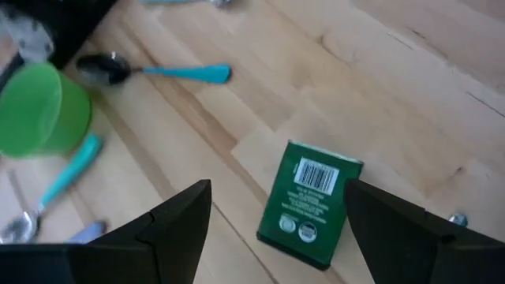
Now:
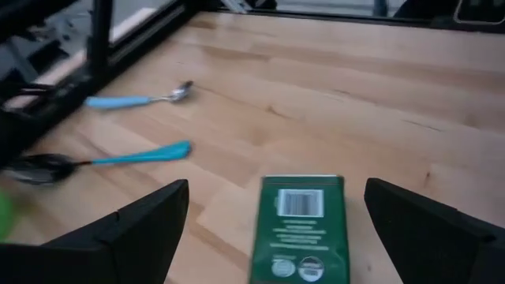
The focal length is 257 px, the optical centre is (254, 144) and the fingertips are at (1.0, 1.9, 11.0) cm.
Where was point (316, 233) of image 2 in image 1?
[320, 207]
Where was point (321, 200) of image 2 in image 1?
[334, 180]
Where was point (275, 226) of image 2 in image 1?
[290, 189]
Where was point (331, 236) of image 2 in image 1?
[331, 214]
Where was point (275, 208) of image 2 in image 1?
[293, 174]
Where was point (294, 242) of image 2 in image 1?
[301, 208]
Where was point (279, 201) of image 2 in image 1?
[298, 169]
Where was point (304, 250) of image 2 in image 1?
[306, 217]
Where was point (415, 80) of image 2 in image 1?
out of view
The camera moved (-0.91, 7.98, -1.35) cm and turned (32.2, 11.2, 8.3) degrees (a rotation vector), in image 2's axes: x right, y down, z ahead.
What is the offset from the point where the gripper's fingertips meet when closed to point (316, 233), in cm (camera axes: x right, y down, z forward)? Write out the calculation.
Same point in image 1: (320, 207)
Lens distortion: small
With the camera's turn undone = (320, 207) rotated by (-32.2, -11.2, -8.3) degrees = (305, 389)
Parallax in y = 389 - 233 = 156 px
Pixels from centre = 389 - 144 = 245 px
Depth = (focal length * move down - pixels from centre * move ahead) / parallax = (257 * 7.98 - 245 * (-1.35)) / 156 = (2050.86 - (-330.75)) / 156 = 2381.61 / 156 = 15.3 cm
Right of the camera = (x - centre x) * depth / focal length = (316 - 254) * 15.3 / 257 = 3.7 cm
Down from the camera = (y - centre y) * depth / focal length = (233 - 144) * 15.3 / 257 = 5.3 cm
Offset = (right, down, depth) - fingertips = (3.7, 5.3, 15.3) - (1.0, 1.9, 11.0) = (2.7, 3.4, 4.3) cm
Between the fingers? no
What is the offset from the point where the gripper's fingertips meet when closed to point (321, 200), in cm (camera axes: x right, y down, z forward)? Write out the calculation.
Same point in image 1: (334, 180)
Lens distortion: small
With the camera's turn undone = (334, 180) rotated by (-32.2, -11.2, -8.3) degrees = (312, 341)
Parallax in y = 341 - 200 = 141 px
Pixels from centre = 341 - 144 = 197 px
Depth = (focal length * move down - pixels from centre * move ahead) / parallax = (257 * 7.98 - 197 * (-1.35)) / 141 = (2050.86 - (-265.95)) / 141 = 2316.81 / 141 = 16.4 cm
Right of the camera = (x - centre x) * depth / focal length = (321 - 254) * 16.4 / 257 = 4.3 cm
Down from the camera = (y - centre y) * depth / focal length = (200 - 144) * 16.4 / 257 = 3.6 cm
Offset = (right, down, depth) - fingertips = (4.3, 3.6, 16.4) - (1.0, 1.9, 11.0) = (3.3, 1.7, 5.4) cm
Between the fingers? no
